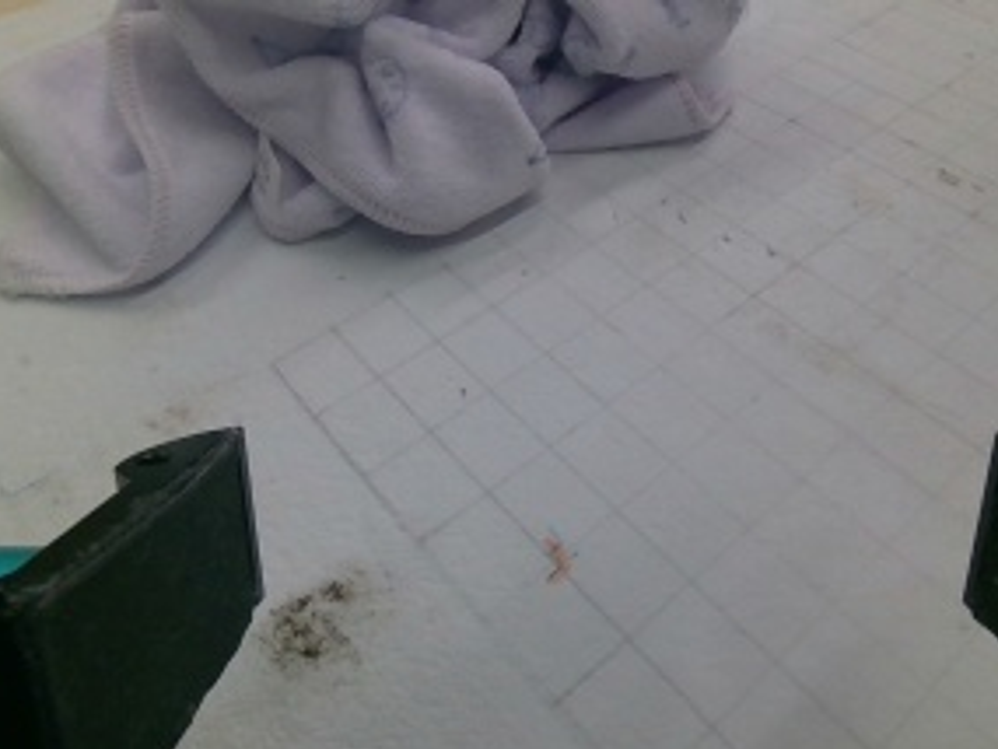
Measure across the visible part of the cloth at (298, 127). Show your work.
Physical size ≈ 23.6 cm
Endpoints: (16, 157), (716, 84)
Size in pixels = √((716 - 16)² + (157 - 84)²) = 704 px
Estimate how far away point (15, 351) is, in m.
0.21
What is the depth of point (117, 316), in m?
0.22
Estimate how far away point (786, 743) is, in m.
0.15
